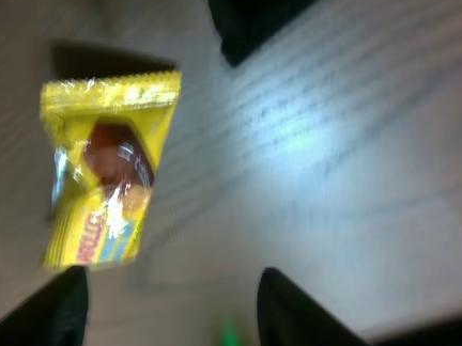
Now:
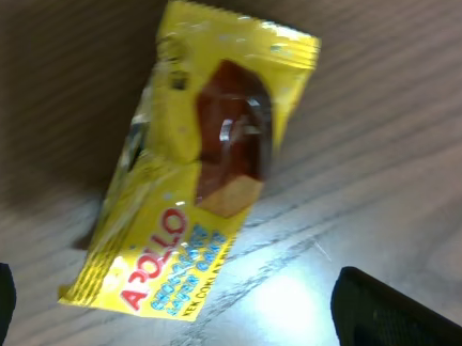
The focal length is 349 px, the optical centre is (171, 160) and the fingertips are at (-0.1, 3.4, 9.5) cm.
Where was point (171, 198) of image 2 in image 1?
[87, 209]
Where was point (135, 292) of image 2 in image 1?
[85, 254]
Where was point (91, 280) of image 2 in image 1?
[54, 252]
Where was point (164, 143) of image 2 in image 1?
[72, 182]
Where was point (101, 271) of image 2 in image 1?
[58, 248]
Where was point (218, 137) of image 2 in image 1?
[107, 170]
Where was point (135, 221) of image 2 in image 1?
[68, 224]
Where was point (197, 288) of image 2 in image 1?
[128, 244]
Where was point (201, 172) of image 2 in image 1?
[103, 191]
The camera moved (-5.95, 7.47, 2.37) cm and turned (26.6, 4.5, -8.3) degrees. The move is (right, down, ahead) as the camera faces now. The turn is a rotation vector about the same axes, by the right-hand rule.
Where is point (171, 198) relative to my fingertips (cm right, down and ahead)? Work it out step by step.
In image 1: (87, 209)
Lens distortion: small
Corrected for the turn = (87, 209) rotated by (-26.6, -4.5, 8.3) degrees = (16, 385)
Disparity in y = 385 - 198 = 187 px
Pixels from centre = 385 - 160 = 225 px
Depth = (focal length * move down - pixels from centre * move ahead) / disparity = (349 * 7.47 - 225 * 2.37) / 187 = (2607.03 - 533.25) / 187 = 2073.78 / 187 = 11.1 cm
Right of the camera = (x - centre x) * depth / focal length = (171 - 171) * 11.1 / 349 = 0.0 cm
Down from the camera = (y - centre y) * depth / focal length = (198 - 160) * 11.1 / 349 = 1.2 cm
From the fingertips = (right, down, depth) - fingertips = (0.0, 1.2, 11.1) - (-0.1, 3.4, 9.5) = (0.1, -2.2, 1.6) cm
Between the fingers? no
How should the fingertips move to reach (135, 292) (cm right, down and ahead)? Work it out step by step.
In image 1: (85, 254)
Lens distortion: small
Corrected for the turn = (85, 254) rotated by (-26.6, -4.5, 8.3) degrees = (-6, 454)
Disparity in y = 454 - 292 = 162 px
Pixels from centre = 454 - 160 = 294 px
Depth = (focal length * move down - pixels from centre * move ahead) / disparity = (349 * 7.47 - 294 * 2.37) / 162 = (2607.03 - 696.78) / 162 = 1910.25 / 162 = 11.8 cm
Right of the camera = (x - centre x) * depth / focal length = (135 - 171) * 11.8 / 349 = -1.2 cm
Down from the camera = (y - centre y) * depth / focal length = (292 - 160) * 11.8 / 349 = 4.5 cm
From the fingertips = (right, down, depth) - fingertips = (-1.2, 4.5, 11.8) - (-0.1, 3.4, 9.5) = (-1.1, 1.1, 2.3) cm
Between the fingers? no
